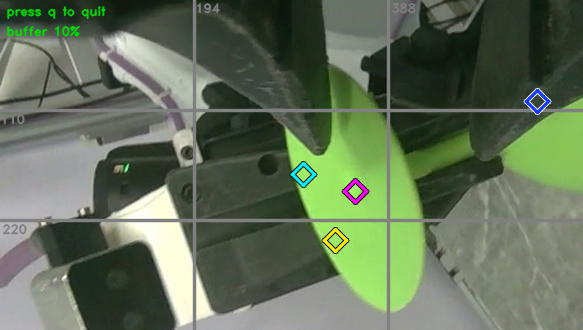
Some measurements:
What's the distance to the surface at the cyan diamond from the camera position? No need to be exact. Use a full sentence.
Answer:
From where the picture was taken, the surface at the cyan diamond is about 19 cm away.
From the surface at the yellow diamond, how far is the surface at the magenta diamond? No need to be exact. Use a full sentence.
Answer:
The surface at the yellow diamond and the surface at the magenta diamond are 3 cm apart.
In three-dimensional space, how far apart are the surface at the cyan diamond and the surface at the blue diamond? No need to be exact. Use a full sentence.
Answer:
The direct distance between the surface at the cyan diamond and the surface at the blue diamond works out to 10 cm.
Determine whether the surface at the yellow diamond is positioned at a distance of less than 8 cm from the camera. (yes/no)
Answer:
No.
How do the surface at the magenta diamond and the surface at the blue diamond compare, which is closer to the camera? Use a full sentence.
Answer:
Of the surface at the magenta diamond and the surface at the blue diamond, the camera is closer to the surface at the blue diamond.
